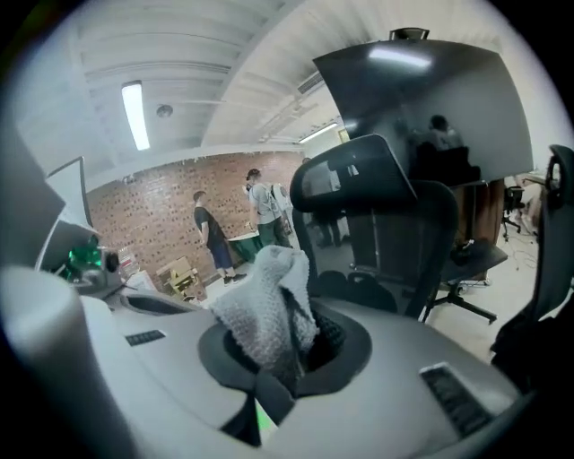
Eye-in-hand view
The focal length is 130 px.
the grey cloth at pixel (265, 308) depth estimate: 77 mm
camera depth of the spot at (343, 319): 66 mm
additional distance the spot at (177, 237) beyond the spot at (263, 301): 2060 mm
